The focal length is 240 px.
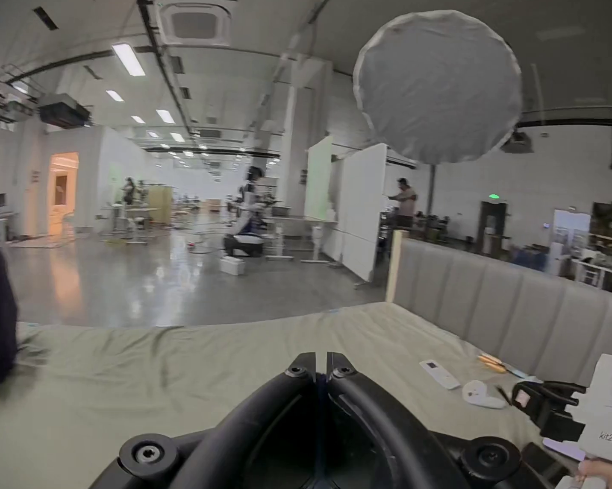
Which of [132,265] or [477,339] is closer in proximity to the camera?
[477,339]

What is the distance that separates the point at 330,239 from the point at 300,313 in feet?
7.466

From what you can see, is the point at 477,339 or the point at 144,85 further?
the point at 144,85

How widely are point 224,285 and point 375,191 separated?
6.915ft

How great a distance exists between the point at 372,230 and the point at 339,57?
16.623 feet

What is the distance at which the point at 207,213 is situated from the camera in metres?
6.523

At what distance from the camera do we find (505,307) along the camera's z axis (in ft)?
2.089

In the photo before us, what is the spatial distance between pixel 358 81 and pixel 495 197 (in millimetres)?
7594

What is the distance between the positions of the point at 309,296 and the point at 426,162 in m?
1.826

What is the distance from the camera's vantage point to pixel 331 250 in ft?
13.781

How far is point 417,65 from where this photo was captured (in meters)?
0.824

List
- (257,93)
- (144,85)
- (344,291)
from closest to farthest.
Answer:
(344,291), (144,85), (257,93)

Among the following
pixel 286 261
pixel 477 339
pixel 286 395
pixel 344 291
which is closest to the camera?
pixel 286 395

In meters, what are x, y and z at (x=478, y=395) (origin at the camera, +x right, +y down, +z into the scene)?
(0.465, 0.416, 0.467)

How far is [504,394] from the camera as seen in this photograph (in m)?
0.466

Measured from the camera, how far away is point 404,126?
1.078 meters

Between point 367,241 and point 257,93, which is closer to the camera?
point 367,241

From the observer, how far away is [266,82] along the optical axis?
5.795 m

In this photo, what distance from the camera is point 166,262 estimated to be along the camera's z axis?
3.448 metres

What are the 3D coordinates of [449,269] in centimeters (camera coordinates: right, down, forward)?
(58.6, 10.0, 88.0)

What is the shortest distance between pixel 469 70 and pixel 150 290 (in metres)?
3.199

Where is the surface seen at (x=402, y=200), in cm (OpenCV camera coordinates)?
(182.0, -83.7, 433.2)

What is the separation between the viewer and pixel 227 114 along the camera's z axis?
693.1 centimetres
